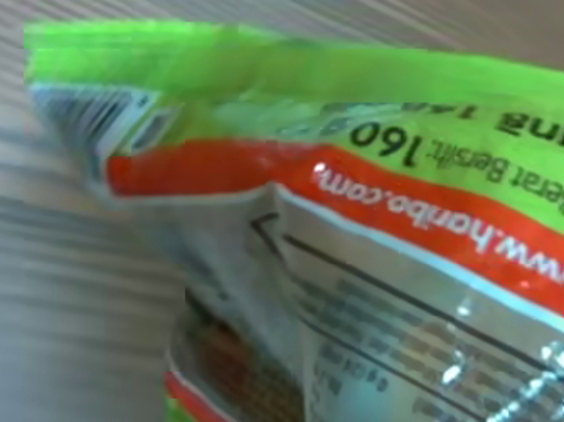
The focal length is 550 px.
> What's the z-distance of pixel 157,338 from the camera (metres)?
About 0.207 metres
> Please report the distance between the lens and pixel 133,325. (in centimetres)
About 20.5 centimetres
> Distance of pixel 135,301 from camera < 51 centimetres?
Yes
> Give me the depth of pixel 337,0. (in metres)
About 0.227 metres
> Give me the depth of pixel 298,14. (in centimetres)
About 22.3 centimetres
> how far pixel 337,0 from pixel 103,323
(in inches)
About 6.1 inches
